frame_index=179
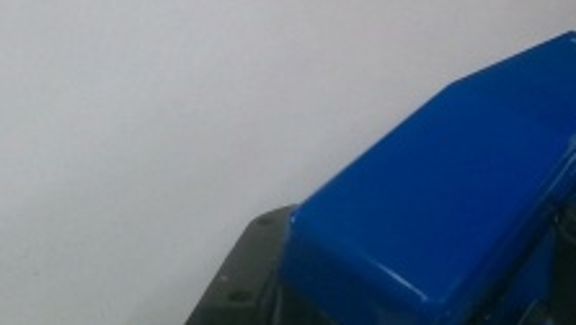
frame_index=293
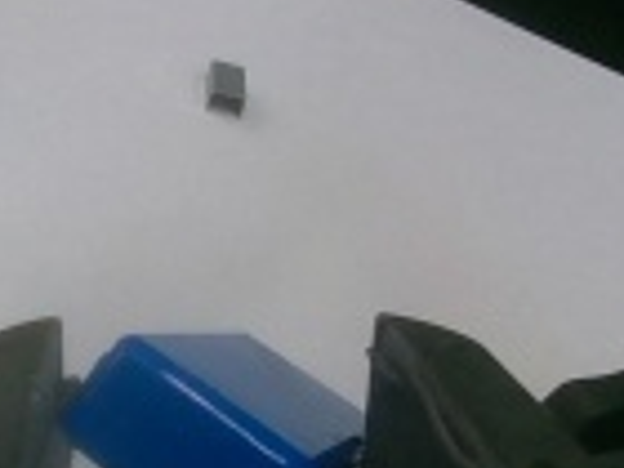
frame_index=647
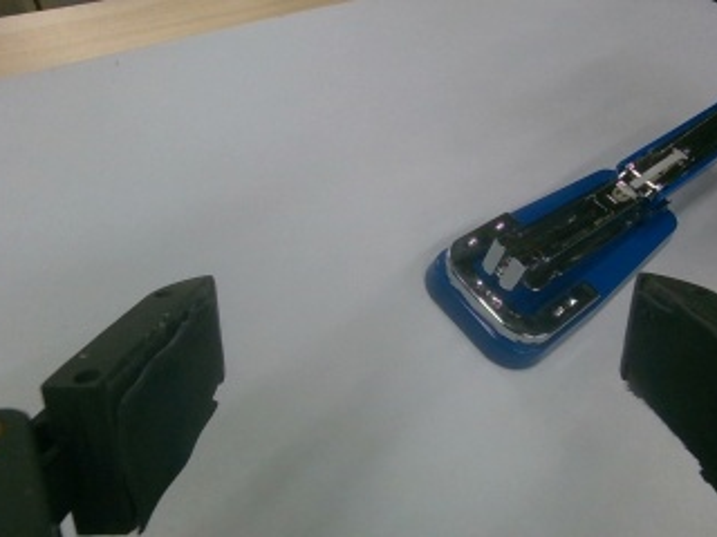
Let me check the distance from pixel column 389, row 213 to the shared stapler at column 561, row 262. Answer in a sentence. In the real scene, pixel column 389, row 213 and the shared stapler at column 561, row 262 are separated by 7.9 centimeters, point to point.
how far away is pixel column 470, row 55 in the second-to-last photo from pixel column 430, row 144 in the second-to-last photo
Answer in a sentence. From pixel column 430, row 144 in the second-to-last photo to pixel column 470, row 55 in the second-to-last photo it is 9.8 centimeters.
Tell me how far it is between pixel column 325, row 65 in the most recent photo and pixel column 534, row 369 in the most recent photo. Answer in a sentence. The real-world distance between pixel column 325, row 65 in the most recent photo and pixel column 534, row 369 in the most recent photo is approximately 21.3 centimeters.
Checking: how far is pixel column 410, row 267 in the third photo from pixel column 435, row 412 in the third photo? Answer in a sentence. Measured point to point, pixel column 410, row 267 in the third photo and pixel column 435, row 412 in the third photo are 6.4 centimeters apart.
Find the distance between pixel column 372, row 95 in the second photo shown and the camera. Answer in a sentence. The picture puts pixel column 372, row 95 in the second photo shown at a depth of 40.1 centimeters.
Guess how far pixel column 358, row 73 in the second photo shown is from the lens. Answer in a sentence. The picture puts pixel column 358, row 73 in the second photo shown at a depth of 41.1 centimeters.
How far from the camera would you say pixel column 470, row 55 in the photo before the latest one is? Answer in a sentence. The z-distance from the camera to pixel column 470, row 55 in the photo before the latest one is 46.4 centimeters.
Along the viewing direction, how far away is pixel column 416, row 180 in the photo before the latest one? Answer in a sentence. The distance from the camera to pixel column 416, row 180 in the photo before the latest one comes out to 35.8 centimeters.
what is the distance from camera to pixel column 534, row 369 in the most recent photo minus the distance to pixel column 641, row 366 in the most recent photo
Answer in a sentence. Relative to pixel column 641, row 366 in the most recent photo, pixel column 534, row 369 in the most recent photo is further back by 10.4 centimeters.
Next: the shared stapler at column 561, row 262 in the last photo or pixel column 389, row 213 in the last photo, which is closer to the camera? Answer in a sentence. In the comparison between the shared stapler at column 561, row 262 in the last photo and pixel column 389, row 213 in the last photo, the closer to the camera is the shared stapler at column 561, row 262 in the last photo.
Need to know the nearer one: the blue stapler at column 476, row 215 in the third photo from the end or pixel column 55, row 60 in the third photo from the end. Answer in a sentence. The blue stapler at column 476, row 215 in the third photo from the end and pixel column 55, row 60 in the third photo from the end differ in depth, and the closer of them is the blue stapler at column 476, row 215 in the third photo from the end.
